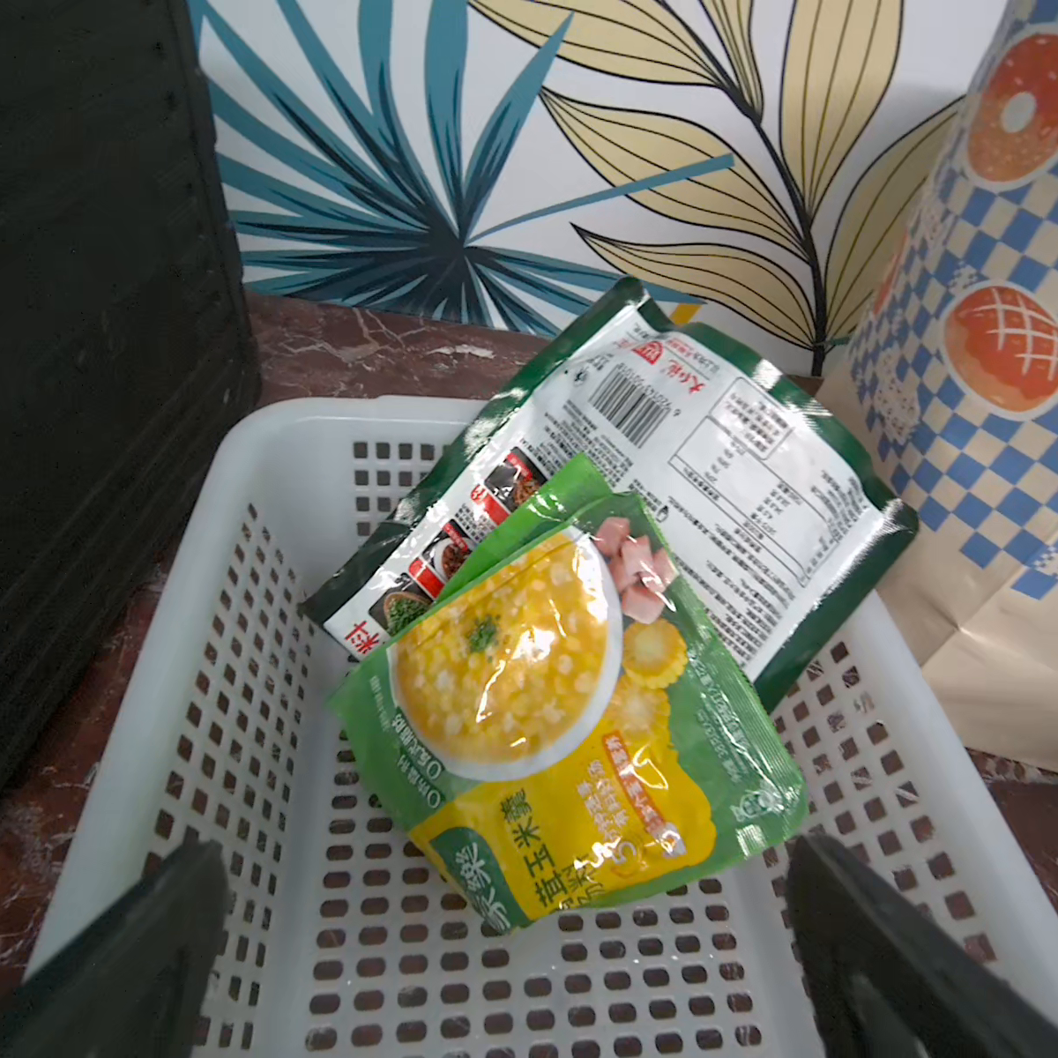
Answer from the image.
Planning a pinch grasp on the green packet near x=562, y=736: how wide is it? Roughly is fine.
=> 6 inches
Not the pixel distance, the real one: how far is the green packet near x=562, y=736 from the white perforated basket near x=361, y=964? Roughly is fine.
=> 4 inches
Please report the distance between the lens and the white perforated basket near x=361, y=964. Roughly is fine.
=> 9 inches
